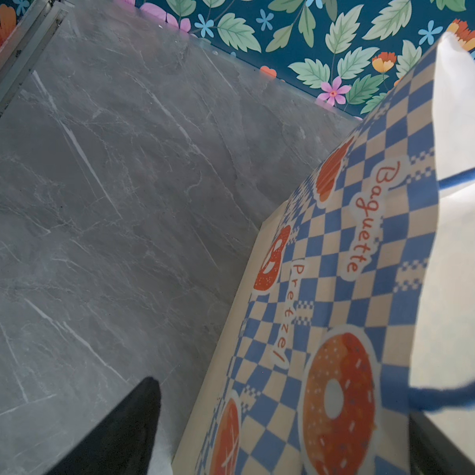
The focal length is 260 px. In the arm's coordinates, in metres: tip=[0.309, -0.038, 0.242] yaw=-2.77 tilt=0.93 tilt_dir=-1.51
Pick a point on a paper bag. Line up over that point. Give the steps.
Paper bag: pixel (343, 352)
Where the gripper would land: (188, 372)
Offset right in the picture ≈ 0.020 m
Offset up in the picture ≈ 0.013 m
Picture right, in the arm's axes = (cos(yaw), sin(yaw)) = (cos(-2.77), sin(-2.77)) = (-0.932, -0.363)
Picture up, in the arm's axes = (-sin(yaw), cos(yaw)) = (0.363, -0.932)
Move = offset right × picture right + offset up × picture up = 0.020 × (-0.932, -0.363) + 0.013 × (0.363, -0.932) = (-0.014, -0.019) m
New position = tip + move = (0.309, -0.038) + (-0.014, -0.019) = (0.295, -0.057) m
Distance to move = √((-0.014)² + (-0.019)²) = 0.024 m
Lined up before moving (within 0.02 m)? 0.024 ≥ 0.02, so no
